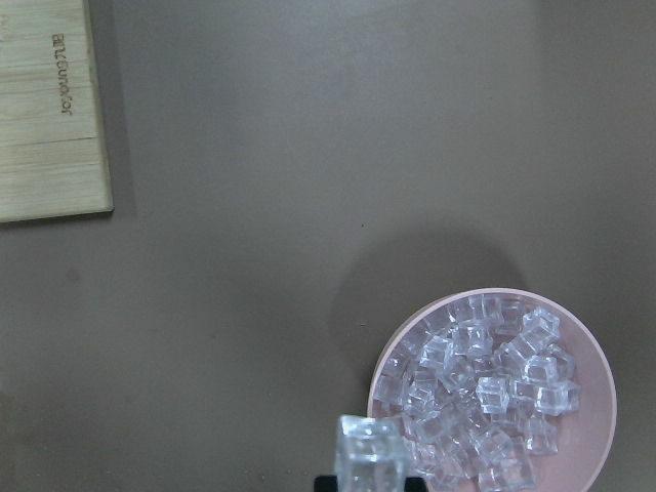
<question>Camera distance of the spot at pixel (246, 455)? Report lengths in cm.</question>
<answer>roughly 44.9 cm</answer>
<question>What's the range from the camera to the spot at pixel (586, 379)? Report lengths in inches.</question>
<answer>roughly 15.5 in</answer>
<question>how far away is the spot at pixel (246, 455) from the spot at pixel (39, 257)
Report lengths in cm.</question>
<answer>roughly 26.5 cm</answer>
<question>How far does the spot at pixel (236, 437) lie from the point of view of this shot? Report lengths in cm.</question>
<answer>roughly 44.8 cm</answer>
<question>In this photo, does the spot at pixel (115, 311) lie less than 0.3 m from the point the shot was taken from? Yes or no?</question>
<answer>no</answer>
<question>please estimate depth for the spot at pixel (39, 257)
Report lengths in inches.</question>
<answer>roughly 16.9 in</answer>
